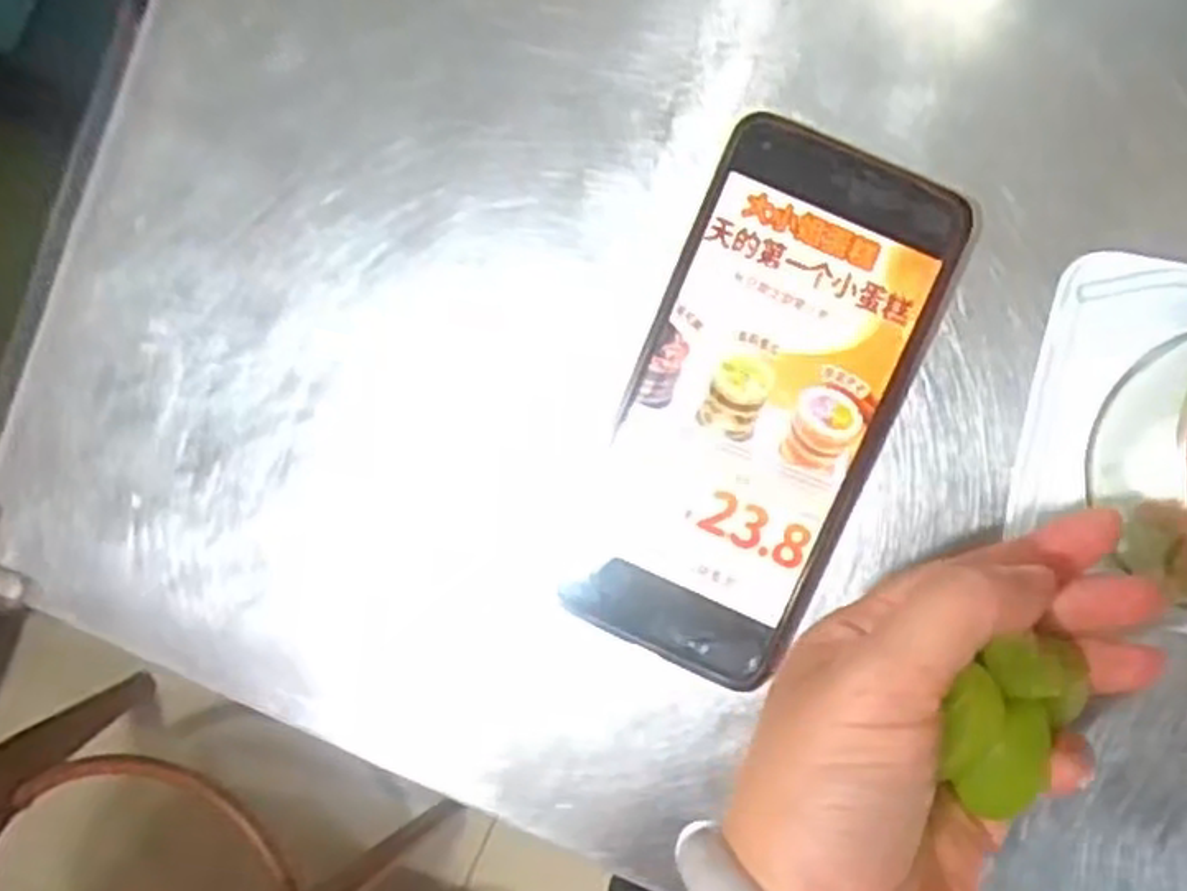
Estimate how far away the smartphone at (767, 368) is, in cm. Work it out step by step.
Opposite edges: (869, 153), (651, 652)
Real size across the line of sight ≈ 16.4 cm
Size in pixels = sqrt((869 - 651)^2 + (652 - 153)^2) = 545 px
Focal length ≈ 1080 px
Distance = focal length * real size / size in pixels = 1080 * 16.4 / 545 = 32.5 cm
